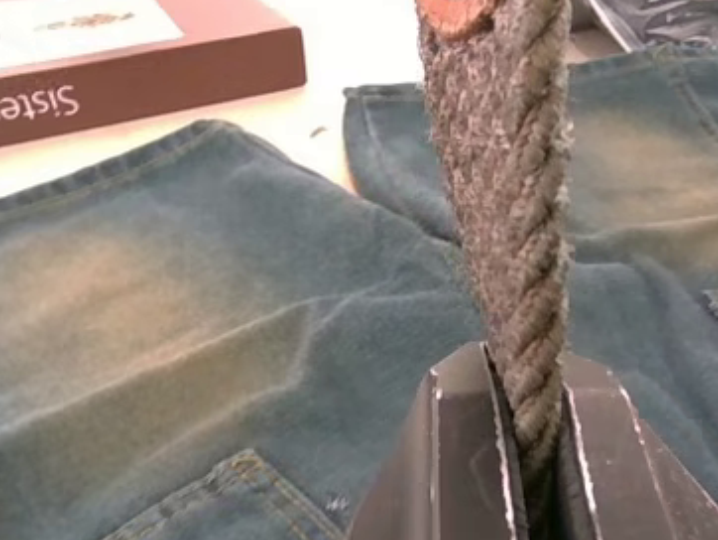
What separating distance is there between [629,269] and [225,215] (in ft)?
0.577

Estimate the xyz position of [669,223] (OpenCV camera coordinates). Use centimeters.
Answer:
(13.1, -2.0, 32.1)

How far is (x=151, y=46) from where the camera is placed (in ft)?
1.463

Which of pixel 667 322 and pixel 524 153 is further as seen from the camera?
pixel 667 322

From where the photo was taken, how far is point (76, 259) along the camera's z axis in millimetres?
339

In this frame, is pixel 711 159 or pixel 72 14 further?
pixel 72 14

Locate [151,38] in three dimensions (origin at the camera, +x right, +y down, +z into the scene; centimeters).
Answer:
(-11.3, -12.6, 45.4)

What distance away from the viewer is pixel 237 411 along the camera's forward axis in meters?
0.254

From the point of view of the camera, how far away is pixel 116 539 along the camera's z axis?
0.723 ft

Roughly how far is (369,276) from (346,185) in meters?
0.089

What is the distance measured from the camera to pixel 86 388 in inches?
10.77

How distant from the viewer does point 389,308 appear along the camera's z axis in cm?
28.0

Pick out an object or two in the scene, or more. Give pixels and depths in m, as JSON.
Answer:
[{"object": "brown book", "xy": [32, 58], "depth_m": 0.440}, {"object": "braided belt", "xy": [506, 145], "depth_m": 0.068}]

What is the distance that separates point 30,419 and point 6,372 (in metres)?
0.041

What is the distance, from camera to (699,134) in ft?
1.313

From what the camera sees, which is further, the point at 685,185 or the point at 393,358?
the point at 685,185

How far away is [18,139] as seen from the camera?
43.2 centimetres

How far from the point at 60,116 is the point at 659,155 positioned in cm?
31.2
